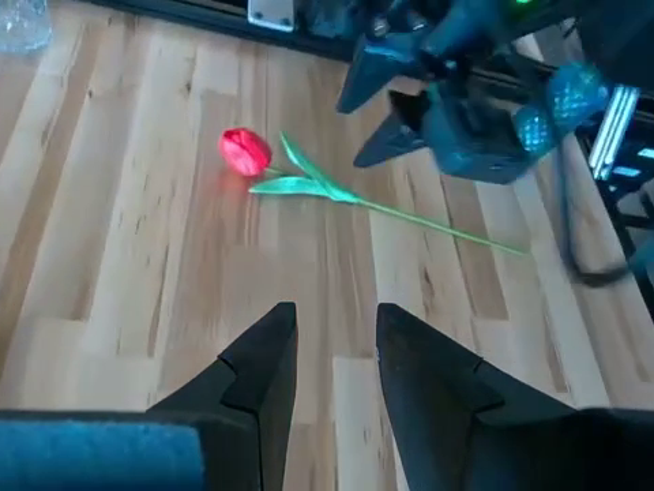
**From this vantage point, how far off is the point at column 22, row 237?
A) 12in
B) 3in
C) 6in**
A) 12in

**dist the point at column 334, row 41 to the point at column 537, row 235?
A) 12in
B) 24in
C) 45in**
A) 12in

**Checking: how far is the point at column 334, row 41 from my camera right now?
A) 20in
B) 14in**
A) 20in

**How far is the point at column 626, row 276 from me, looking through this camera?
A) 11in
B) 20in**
B) 20in

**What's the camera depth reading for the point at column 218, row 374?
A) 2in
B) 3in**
B) 3in

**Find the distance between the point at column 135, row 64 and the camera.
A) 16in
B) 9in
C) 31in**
A) 16in

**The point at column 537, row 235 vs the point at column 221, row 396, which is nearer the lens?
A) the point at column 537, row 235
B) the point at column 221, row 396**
B) the point at column 221, row 396

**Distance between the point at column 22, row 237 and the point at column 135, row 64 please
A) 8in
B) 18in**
A) 8in

